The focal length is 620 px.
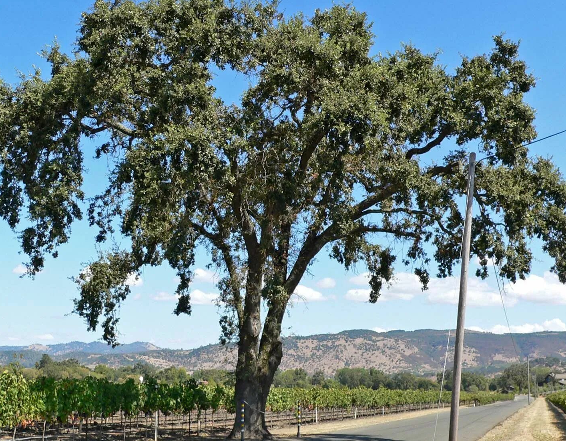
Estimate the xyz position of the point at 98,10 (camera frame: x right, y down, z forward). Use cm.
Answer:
(-616, -703, 2064)

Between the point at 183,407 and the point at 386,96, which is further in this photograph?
the point at 183,407

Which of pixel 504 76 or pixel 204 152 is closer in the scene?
pixel 204 152

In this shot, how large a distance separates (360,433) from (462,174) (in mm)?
15206

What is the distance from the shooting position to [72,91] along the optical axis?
1965cm

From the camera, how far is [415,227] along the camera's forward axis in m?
26.7

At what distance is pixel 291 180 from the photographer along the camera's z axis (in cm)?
2113

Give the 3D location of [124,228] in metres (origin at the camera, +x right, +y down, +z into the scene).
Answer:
(-5.39, 0.28, 21.08)

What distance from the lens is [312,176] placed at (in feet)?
78.4

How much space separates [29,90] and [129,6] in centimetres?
435

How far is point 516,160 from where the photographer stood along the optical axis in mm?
22566

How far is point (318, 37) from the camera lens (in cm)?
2127

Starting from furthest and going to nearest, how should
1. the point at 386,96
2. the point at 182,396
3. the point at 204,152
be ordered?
the point at 182,396, the point at 386,96, the point at 204,152

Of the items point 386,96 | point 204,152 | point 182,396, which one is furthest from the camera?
point 182,396

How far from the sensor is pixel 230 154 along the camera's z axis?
1966cm

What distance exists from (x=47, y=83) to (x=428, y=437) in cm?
2233

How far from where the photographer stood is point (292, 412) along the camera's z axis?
50240 millimetres

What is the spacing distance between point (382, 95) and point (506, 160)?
16.4ft

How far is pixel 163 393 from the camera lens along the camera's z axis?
97.8ft

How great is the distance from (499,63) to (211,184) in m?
11.7

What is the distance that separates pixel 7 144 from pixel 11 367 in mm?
7831

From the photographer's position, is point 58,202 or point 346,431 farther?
point 346,431

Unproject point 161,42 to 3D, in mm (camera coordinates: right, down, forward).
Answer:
(-4087, -6013, 20889)
